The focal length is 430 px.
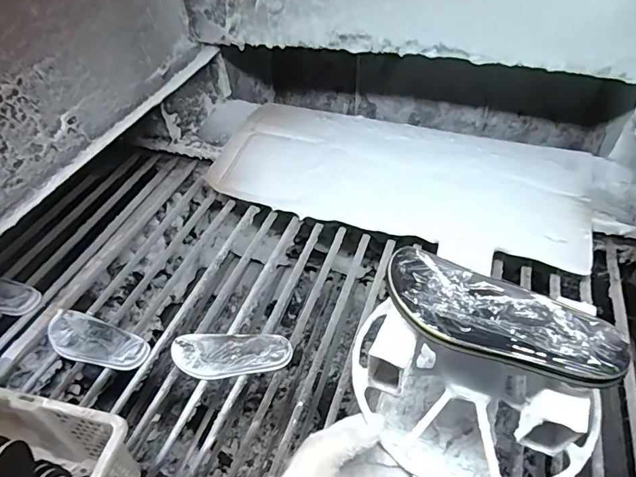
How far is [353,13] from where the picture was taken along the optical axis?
120.4 centimetres

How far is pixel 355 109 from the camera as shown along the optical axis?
187.6 centimetres

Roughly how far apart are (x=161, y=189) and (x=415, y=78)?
1009 mm

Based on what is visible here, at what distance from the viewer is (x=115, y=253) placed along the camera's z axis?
114.1cm

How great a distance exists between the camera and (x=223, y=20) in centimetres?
132.1

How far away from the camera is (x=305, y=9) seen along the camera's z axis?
1229 mm

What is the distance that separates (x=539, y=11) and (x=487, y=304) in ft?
3.042

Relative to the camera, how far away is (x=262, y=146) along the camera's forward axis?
127.8 centimetres

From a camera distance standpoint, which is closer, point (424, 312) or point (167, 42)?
point (424, 312)

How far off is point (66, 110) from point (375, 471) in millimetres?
970

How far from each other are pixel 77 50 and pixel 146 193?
404 millimetres

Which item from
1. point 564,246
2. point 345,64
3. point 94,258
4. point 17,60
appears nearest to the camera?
point 17,60

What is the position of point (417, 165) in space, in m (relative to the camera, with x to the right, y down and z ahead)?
(0.275, -0.196, 1.217)

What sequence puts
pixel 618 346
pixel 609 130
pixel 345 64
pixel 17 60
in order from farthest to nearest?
pixel 345 64, pixel 609 130, pixel 17 60, pixel 618 346

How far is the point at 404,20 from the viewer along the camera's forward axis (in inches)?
46.13

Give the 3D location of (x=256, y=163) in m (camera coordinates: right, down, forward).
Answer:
(-0.169, -0.202, 1.238)

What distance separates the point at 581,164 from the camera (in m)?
1.220

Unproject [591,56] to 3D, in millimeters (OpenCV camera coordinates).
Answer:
(648, -423, 1060)

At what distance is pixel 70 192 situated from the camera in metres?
1.238

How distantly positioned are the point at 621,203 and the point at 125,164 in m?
1.384

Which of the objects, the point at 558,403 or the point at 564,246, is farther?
the point at 564,246

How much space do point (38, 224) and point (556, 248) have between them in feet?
4.218

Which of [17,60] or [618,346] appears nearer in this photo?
[618,346]
